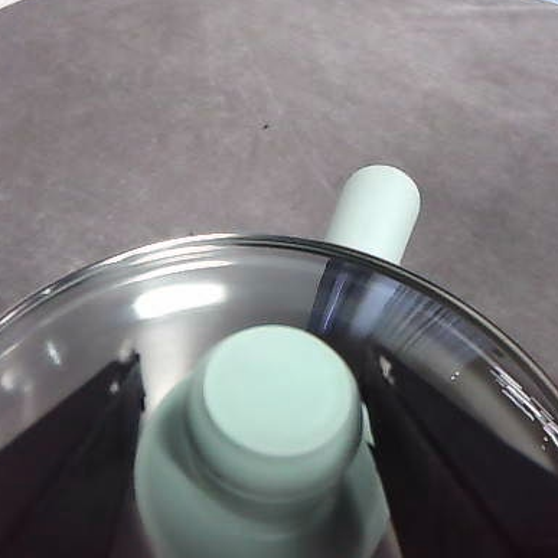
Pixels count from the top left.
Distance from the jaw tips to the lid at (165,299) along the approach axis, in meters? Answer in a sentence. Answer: The fingertips would come level with the lid at (165,299) after a forward move of 0.055 meters.
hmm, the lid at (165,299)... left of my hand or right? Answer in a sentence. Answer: Horizontally, the lid at (165,299) is offset from the gripper to the left.
